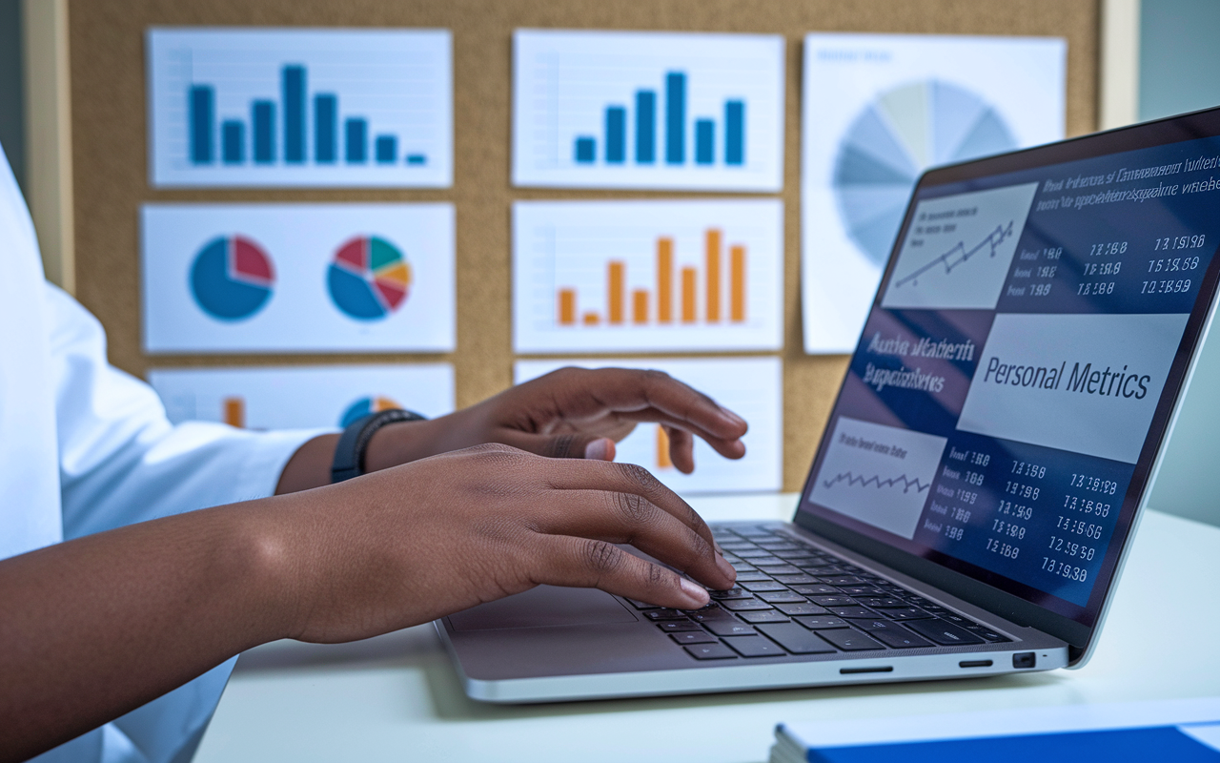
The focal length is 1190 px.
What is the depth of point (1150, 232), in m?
0.592
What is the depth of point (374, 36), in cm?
123.2
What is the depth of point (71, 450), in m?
0.915
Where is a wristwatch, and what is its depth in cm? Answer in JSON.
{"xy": [360, 441], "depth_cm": 85.6}
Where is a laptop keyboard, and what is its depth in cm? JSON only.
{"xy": [806, 607], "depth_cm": 58.8}
